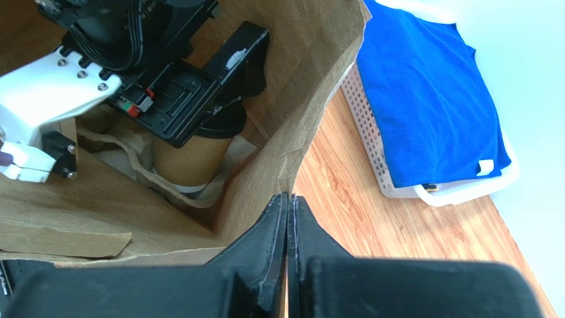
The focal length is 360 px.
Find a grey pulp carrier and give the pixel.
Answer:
(133, 172)

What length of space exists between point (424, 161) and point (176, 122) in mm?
359

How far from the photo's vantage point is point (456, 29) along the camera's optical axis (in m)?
0.64

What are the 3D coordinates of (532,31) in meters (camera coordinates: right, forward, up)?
(0.403, 0.562, 0.205)

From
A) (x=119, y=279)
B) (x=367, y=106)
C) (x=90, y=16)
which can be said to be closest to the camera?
(x=119, y=279)

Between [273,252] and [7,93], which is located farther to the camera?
[7,93]

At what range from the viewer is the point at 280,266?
8.8cm

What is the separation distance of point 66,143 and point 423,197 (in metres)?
0.40

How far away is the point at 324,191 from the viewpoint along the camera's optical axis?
1.714 feet

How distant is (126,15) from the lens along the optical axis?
0.627 ft

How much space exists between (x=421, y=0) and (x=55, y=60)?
681 millimetres

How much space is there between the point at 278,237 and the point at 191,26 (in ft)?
0.56

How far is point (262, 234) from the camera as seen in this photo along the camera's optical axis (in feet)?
0.33

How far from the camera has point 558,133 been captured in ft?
1.89

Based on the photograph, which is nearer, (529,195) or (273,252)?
(273,252)

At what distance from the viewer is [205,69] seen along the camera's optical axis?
228 mm

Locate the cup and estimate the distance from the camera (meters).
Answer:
(191, 160), 0.291 meters

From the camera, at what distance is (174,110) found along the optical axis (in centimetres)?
21.5

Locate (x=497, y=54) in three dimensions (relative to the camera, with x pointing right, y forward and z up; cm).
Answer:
(37.7, 61.4, 18.3)
